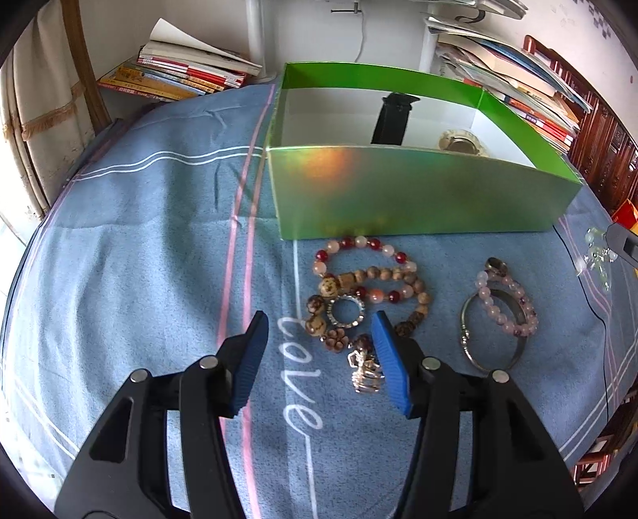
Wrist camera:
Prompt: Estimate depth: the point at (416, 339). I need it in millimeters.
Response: 133 millimeters.

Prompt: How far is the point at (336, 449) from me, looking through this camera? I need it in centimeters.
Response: 9.9 centimeters.

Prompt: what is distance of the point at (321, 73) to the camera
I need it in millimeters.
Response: 227 millimeters.

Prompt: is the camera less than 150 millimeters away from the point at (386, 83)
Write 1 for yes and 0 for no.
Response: 0

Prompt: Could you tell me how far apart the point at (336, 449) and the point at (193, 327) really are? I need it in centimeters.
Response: 10.8 centimeters.

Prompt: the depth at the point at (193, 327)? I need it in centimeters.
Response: 13.3 centimeters.

